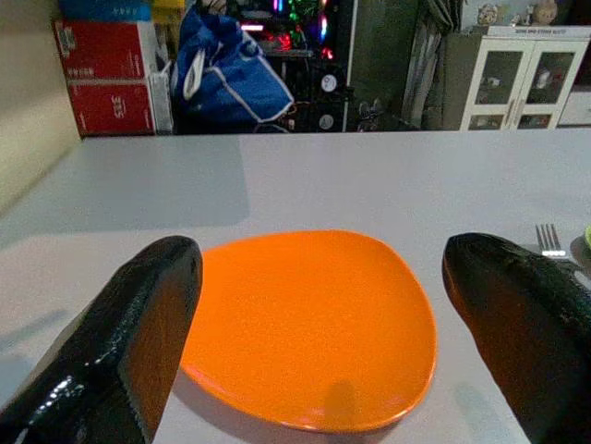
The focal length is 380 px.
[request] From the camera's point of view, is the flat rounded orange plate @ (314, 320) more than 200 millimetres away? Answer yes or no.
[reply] Yes.
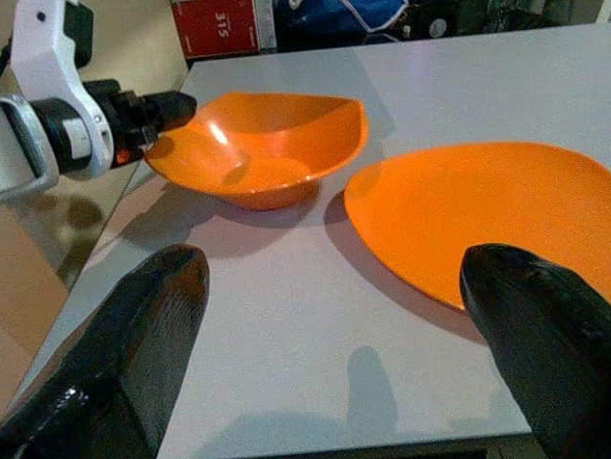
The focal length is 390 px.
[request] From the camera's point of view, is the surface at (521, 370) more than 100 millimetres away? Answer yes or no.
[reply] No.
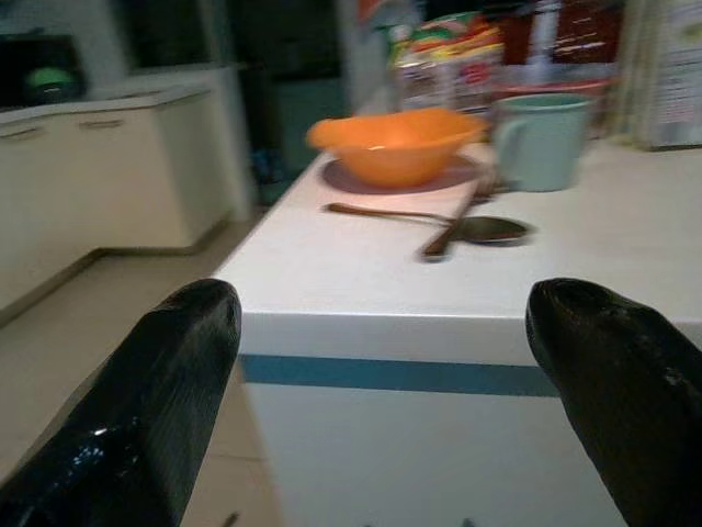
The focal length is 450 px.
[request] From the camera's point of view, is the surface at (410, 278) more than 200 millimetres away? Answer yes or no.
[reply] Yes.
